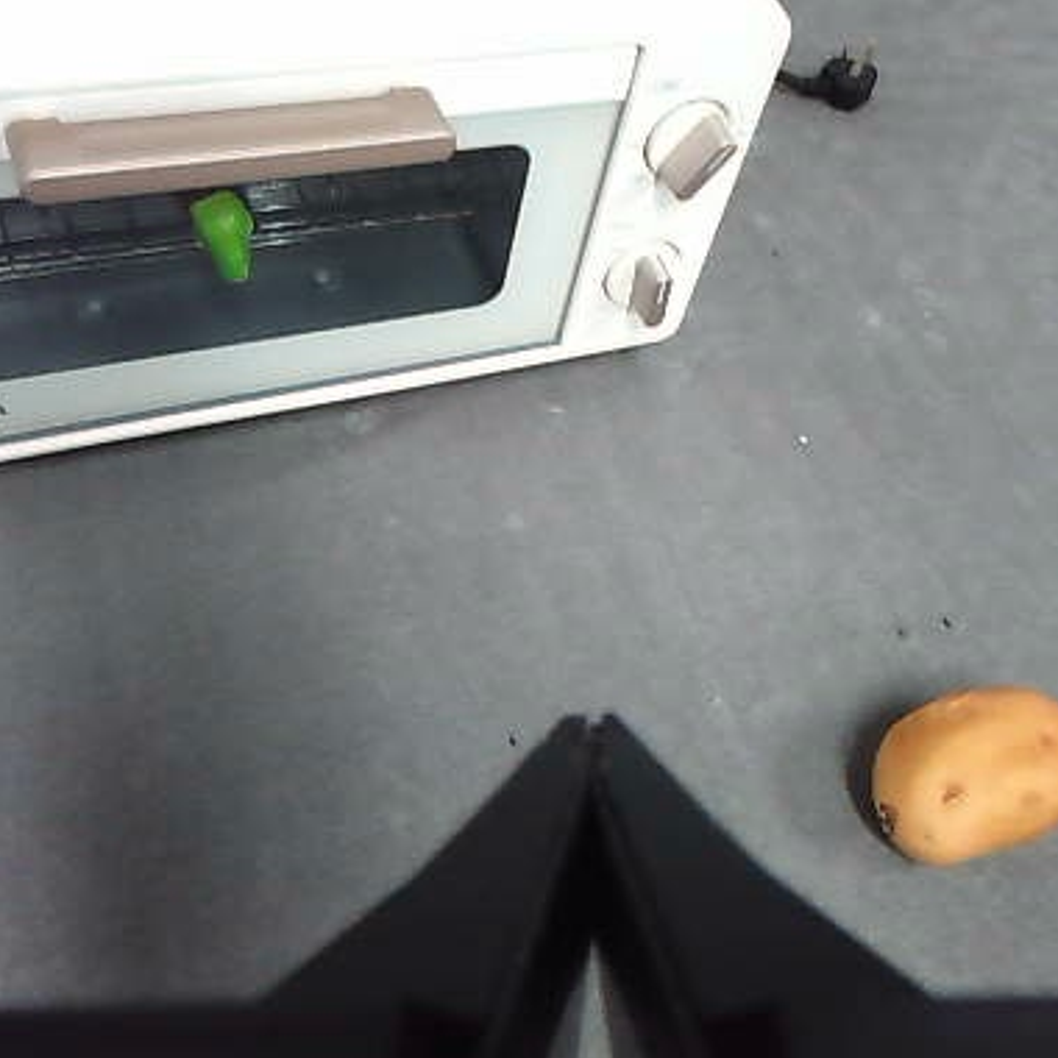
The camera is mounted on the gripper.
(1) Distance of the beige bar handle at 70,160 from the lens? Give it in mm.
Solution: about 374 millimeters
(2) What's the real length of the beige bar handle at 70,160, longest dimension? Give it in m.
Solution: about 0.133 meters
